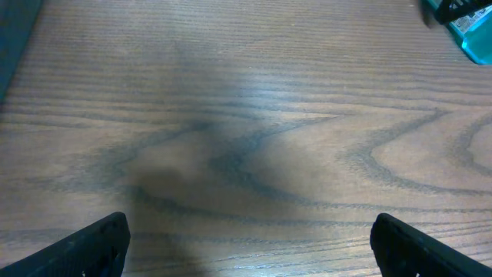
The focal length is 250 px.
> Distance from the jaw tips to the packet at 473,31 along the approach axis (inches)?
7.7
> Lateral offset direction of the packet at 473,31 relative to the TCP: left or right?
right
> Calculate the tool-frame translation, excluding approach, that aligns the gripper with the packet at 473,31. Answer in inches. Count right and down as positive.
8.8, -2.4
